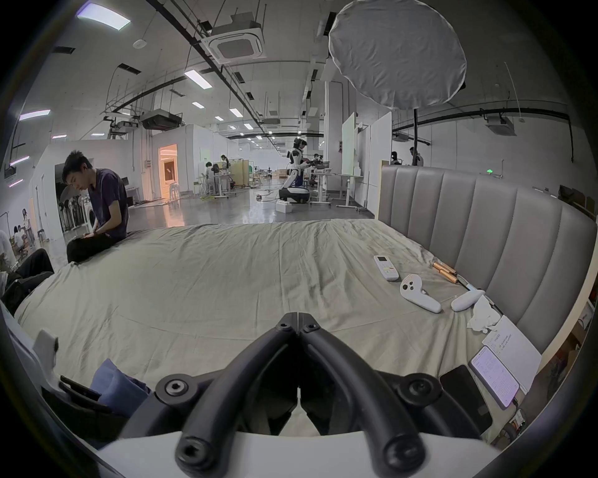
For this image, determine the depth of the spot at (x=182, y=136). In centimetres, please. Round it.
517 centimetres
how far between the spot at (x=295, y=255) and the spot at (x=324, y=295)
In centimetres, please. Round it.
23 centimetres
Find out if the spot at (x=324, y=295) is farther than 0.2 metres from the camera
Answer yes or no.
Yes
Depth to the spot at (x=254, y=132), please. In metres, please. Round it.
6.44 metres
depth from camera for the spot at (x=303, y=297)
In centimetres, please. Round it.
41 centimetres
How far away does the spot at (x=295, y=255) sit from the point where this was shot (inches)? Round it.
24 inches
